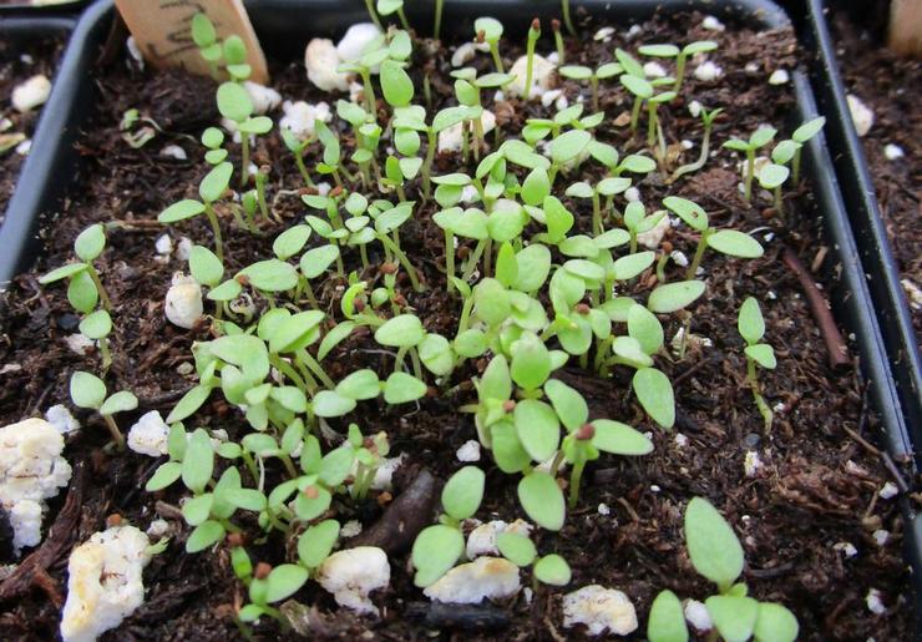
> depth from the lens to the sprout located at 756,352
That's 14.8 cm.
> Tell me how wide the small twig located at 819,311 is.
0.2 cm, roughly.
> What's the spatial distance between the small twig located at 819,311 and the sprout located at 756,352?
About 1.7 cm, straight-line.
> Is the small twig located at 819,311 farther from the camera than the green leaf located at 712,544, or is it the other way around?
The small twig is further.
